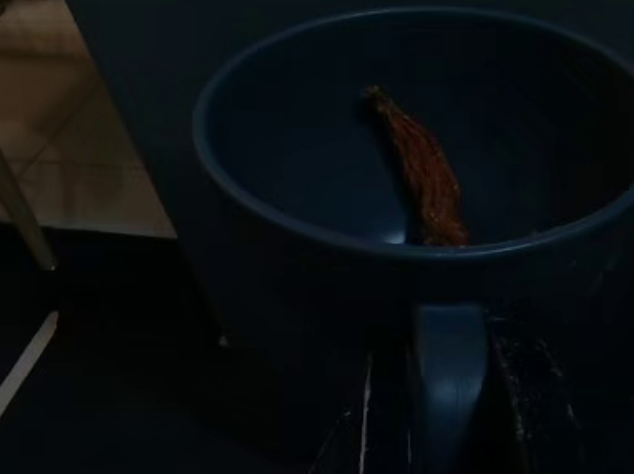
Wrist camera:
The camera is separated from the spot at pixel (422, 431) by 8.1 cm.
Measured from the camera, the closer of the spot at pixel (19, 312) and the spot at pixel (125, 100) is the spot at pixel (125, 100).
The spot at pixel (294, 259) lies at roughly 11.0 cm from the camera.
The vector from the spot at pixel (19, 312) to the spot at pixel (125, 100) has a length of 68.2 cm.
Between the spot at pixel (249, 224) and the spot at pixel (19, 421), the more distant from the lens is the spot at pixel (19, 421).
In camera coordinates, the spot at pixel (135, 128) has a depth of 55.1 cm.
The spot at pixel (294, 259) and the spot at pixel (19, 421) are 98.9 cm apart.
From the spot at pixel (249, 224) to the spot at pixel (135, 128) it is 46.5 cm.
